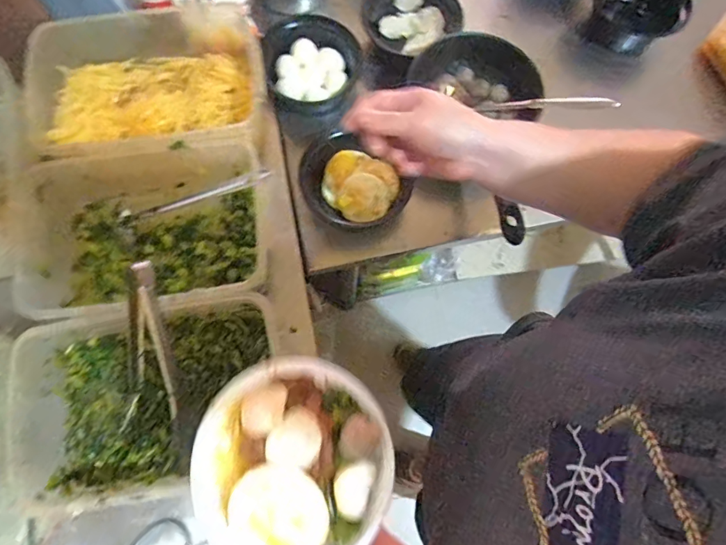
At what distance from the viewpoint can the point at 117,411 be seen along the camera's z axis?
59.2cm

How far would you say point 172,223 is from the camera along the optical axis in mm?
686

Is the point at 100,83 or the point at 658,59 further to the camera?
the point at 658,59

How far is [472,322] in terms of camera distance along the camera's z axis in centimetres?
158.4

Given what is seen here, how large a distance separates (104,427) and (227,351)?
198 millimetres

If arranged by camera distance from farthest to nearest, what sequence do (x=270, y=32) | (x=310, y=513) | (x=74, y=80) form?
(x=270, y=32)
(x=74, y=80)
(x=310, y=513)

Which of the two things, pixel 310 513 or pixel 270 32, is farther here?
pixel 270 32

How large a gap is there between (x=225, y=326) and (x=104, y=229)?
259 millimetres

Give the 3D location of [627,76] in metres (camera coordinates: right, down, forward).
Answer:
(0.564, -0.417, 0.985)

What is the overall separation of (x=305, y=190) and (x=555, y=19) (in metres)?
0.77

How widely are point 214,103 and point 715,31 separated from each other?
890 millimetres

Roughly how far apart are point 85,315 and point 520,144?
529 millimetres

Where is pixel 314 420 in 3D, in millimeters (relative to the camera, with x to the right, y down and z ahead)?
(-40, 121, 364)

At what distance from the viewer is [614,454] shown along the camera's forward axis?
0.26m

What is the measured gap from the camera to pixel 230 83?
2.326ft

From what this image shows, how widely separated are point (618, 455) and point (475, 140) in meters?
0.26

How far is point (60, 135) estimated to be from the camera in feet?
2.11

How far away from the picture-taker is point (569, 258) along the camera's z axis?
1.38m

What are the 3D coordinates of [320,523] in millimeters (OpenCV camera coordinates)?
(-34, 198, 347)

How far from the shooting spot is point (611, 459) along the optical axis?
0.26 metres

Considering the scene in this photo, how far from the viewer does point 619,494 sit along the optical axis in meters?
0.25

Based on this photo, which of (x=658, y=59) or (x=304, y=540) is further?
(x=658, y=59)

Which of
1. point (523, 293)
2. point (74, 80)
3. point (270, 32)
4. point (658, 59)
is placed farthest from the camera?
point (523, 293)
